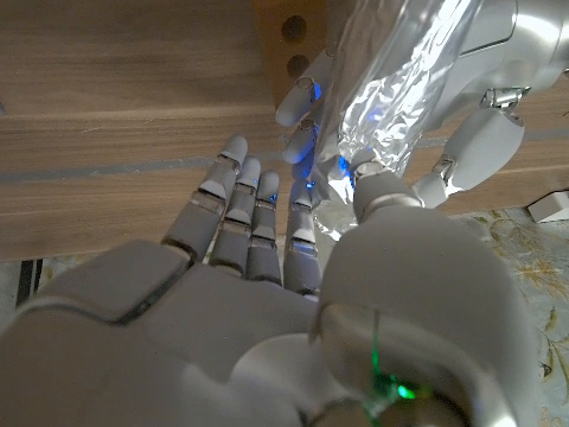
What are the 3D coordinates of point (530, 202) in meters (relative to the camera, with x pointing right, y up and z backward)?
(0.622, 0.025, -0.656)

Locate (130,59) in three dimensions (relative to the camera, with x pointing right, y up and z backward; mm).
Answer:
(-141, 130, -249)

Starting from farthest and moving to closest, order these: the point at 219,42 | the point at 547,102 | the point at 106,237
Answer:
the point at 106,237
the point at 547,102
the point at 219,42

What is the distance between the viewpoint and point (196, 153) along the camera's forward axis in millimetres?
359

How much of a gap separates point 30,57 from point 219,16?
0.552ft

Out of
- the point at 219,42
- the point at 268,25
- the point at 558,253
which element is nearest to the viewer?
the point at 268,25

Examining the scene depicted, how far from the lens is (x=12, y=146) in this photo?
0.310m

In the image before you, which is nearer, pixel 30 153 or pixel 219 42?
pixel 219 42

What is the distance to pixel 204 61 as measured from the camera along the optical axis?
0.848 feet

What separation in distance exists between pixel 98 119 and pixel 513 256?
0.776m

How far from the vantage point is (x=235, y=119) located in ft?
1.046

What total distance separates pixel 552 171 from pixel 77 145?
827mm

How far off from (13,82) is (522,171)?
0.771 m

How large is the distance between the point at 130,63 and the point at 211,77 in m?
0.071

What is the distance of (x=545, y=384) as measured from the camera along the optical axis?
16.57 inches

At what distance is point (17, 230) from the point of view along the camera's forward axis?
454 mm

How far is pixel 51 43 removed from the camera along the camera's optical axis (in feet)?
0.752

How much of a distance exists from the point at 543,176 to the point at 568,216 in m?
0.193

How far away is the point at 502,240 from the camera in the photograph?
0.595 meters

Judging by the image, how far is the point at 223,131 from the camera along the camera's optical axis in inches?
13.07

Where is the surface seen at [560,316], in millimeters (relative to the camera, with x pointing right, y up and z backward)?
(523, -180, -485)

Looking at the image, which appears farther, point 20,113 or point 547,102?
point 547,102

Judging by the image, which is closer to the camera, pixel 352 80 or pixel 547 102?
pixel 352 80
